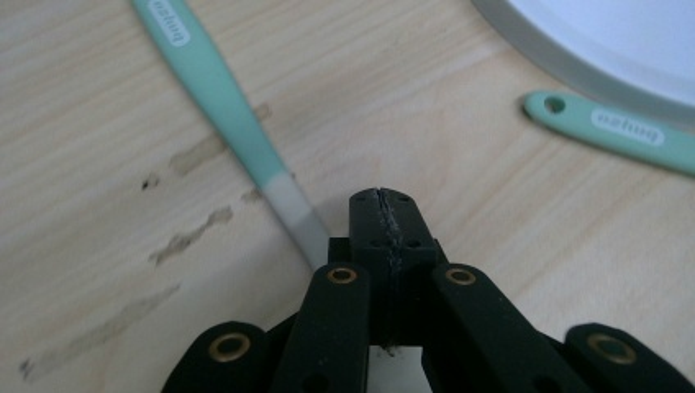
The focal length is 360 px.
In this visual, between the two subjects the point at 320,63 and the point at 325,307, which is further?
the point at 320,63

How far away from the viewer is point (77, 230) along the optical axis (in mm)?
116

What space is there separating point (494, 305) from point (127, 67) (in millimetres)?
146

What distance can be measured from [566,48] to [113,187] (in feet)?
0.536

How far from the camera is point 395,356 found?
0.089 metres

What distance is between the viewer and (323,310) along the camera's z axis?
0.062m

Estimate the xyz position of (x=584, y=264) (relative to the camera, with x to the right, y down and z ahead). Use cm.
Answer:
(7.6, 2.2, 11.4)

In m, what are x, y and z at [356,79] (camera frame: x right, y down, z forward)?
(0.003, -0.044, 0.132)

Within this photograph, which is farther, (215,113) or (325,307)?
(215,113)

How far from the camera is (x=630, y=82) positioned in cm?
12.0

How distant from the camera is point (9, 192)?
0.390 feet

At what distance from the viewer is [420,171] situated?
0.122m

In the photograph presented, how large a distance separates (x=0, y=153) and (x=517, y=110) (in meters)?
0.183

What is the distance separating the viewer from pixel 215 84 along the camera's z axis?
128mm

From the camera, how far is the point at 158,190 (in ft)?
0.392

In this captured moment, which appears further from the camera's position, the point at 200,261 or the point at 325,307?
the point at 200,261

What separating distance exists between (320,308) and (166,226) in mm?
77

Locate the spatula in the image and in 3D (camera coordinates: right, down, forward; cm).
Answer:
[225,94], at (-4.4, -3.7, 12.8)
